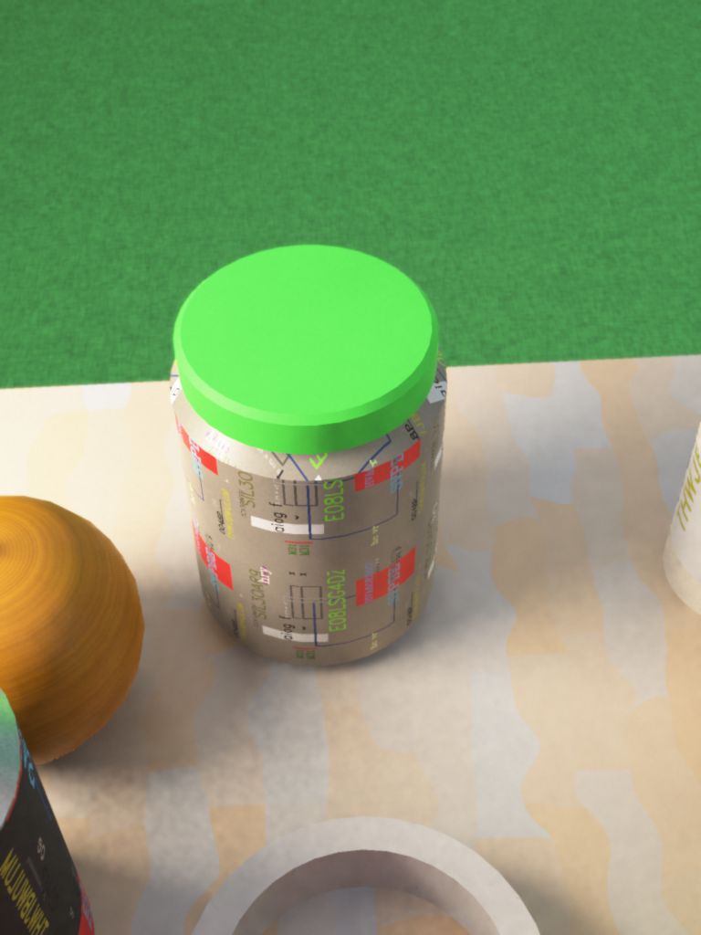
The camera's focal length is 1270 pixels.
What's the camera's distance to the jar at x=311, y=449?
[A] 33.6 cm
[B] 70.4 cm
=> A
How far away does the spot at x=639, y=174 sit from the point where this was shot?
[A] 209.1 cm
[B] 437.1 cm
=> A
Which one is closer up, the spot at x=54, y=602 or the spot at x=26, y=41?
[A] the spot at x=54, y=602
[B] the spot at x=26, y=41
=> A
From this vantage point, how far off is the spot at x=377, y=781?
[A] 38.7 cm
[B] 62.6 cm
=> A
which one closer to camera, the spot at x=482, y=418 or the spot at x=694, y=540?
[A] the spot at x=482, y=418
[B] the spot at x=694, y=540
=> B
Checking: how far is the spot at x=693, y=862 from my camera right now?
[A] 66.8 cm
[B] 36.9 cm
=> B
